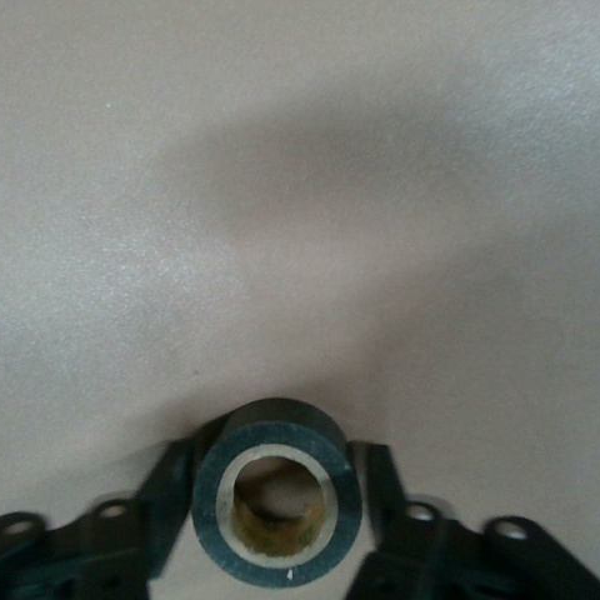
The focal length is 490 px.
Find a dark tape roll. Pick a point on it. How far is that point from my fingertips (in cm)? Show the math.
Where the fingertips would meet: pixel (278, 488), depth: about 16.4 cm
Dark tape roll: pixel (264, 553), depth: about 13.8 cm
Ahead = object depth - fingertip depth = 13.8 - 16.4 = -2.6 cm
Right of the fingertips: about -0.2 cm
Down from the fingertips: about 0.9 cm
Straight-line distance = sqrt(ahead^2 + right^2 + down^2) = sqrt((-2.6)^2 + (-0.2)^2 + 0.9^2) = 2.8 cm
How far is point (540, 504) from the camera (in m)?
0.155
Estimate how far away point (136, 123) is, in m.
0.132
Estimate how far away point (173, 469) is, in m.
0.140
